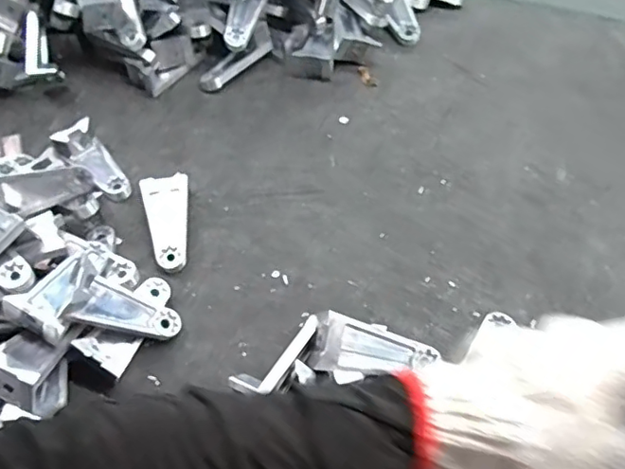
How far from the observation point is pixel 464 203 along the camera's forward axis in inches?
22.30

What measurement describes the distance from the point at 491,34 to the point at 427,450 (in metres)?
0.60

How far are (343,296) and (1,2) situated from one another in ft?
1.74

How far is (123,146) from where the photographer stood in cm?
62.8

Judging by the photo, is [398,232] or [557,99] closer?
[398,232]

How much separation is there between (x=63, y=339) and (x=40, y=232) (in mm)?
102

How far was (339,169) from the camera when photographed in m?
0.60

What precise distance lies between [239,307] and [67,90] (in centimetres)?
36.8

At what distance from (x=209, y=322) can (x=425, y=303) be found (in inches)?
7.24

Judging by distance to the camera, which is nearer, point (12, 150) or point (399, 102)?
point (12, 150)

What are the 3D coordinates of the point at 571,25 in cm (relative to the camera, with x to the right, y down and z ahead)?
(29.5, -23.7, 72.2)

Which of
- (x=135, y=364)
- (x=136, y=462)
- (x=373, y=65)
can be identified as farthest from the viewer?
(x=373, y=65)

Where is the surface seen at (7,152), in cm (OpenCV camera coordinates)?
(-30.7, -8.1, 57.7)

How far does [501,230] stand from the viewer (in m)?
0.54

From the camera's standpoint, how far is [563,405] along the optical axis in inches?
9.66

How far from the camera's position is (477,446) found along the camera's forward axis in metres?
0.24

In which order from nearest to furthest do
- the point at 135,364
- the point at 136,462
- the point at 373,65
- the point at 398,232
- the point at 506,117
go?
the point at 136,462, the point at 135,364, the point at 398,232, the point at 506,117, the point at 373,65

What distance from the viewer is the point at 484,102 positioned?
2.158ft

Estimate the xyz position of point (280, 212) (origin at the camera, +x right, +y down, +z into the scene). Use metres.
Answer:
(-0.032, -0.019, 0.564)

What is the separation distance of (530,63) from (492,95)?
0.206 ft

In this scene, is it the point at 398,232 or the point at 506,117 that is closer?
the point at 398,232

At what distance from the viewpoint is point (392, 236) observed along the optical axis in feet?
1.79

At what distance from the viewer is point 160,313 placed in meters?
0.47
